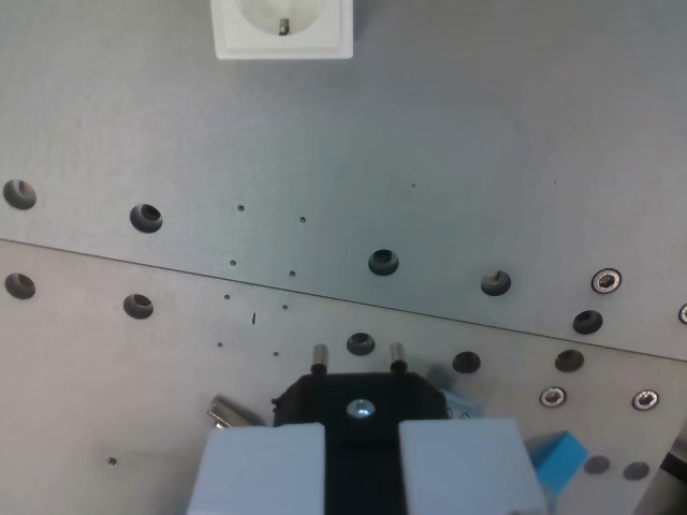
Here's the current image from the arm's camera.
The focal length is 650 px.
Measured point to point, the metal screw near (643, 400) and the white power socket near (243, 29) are 352 mm apart.
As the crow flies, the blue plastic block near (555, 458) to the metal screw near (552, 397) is 48 mm.
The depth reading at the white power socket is 281 mm.
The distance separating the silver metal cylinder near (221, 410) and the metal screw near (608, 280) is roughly 261 mm.
